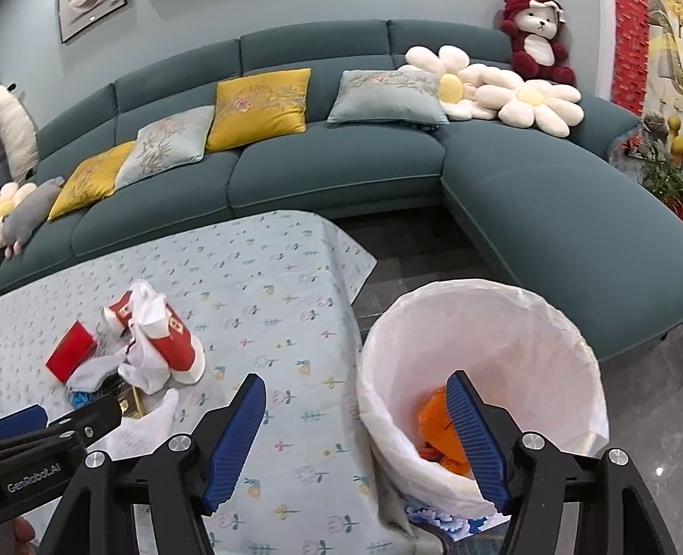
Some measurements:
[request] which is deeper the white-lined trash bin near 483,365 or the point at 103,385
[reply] The white-lined trash bin near 483,365.
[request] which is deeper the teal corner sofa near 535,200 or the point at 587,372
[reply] The teal corner sofa near 535,200.
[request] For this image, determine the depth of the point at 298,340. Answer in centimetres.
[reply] Roughly 34.9 cm.
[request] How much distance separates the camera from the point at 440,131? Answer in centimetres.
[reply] Roughly 105.5 cm.
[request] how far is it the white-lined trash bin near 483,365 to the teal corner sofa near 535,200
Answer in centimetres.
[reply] Roughly 44.0 cm.
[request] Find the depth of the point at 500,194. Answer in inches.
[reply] Roughly 26.7 in.
